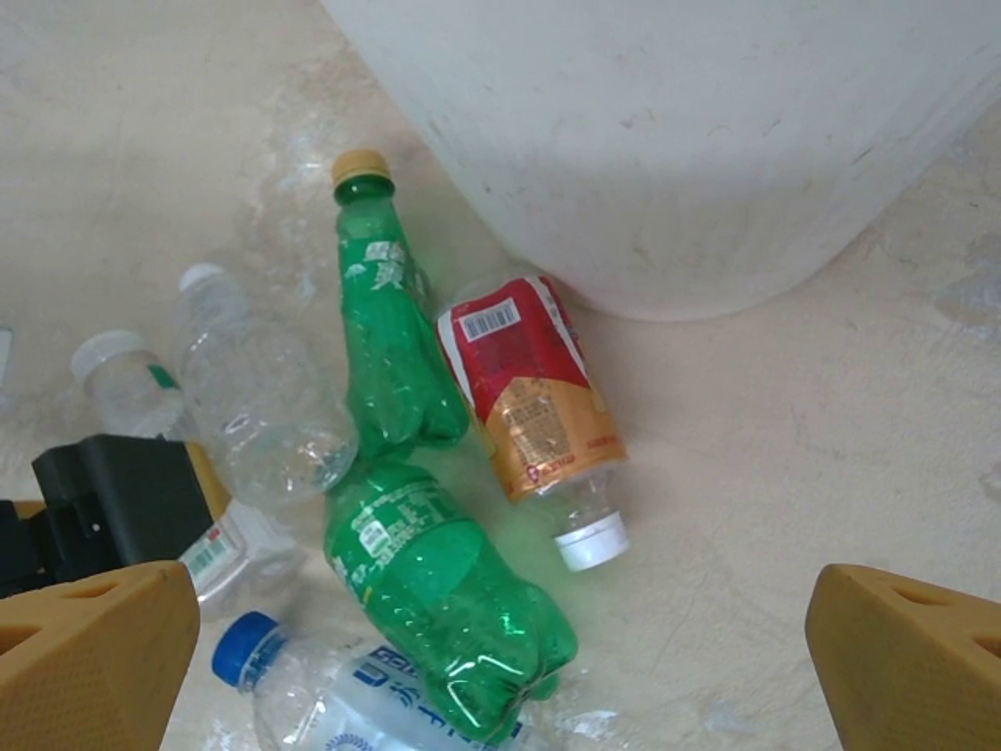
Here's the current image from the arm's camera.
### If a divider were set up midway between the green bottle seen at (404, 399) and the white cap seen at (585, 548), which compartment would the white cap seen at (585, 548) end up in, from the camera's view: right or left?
right

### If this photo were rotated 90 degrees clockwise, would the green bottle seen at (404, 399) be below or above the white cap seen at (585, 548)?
above

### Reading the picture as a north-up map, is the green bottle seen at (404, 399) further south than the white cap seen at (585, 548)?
no

